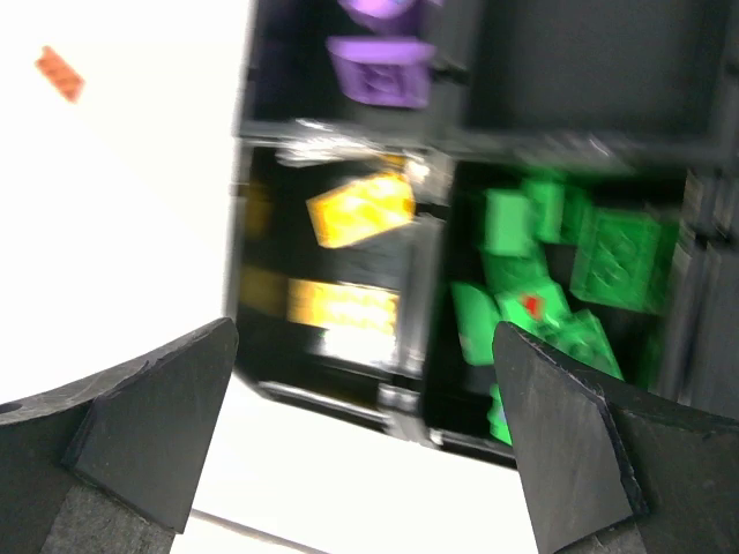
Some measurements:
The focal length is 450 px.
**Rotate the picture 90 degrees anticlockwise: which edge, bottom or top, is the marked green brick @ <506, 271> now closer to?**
top

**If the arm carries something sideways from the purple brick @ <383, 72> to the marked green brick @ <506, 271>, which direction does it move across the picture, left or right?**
right

